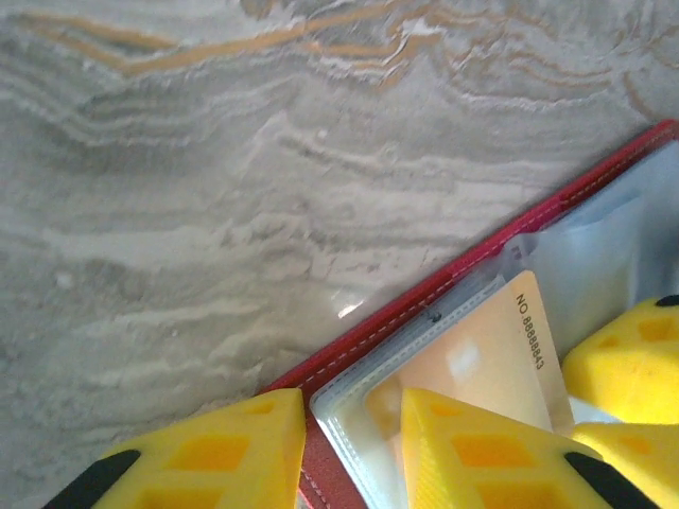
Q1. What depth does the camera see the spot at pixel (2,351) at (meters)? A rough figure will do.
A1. 0.07

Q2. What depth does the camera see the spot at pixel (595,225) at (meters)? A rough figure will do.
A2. 0.13

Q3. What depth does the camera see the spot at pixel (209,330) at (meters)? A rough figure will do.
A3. 0.08

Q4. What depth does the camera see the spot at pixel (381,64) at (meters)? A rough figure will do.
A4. 0.09

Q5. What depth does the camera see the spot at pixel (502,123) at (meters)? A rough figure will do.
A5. 0.11

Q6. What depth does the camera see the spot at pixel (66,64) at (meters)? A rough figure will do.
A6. 0.06

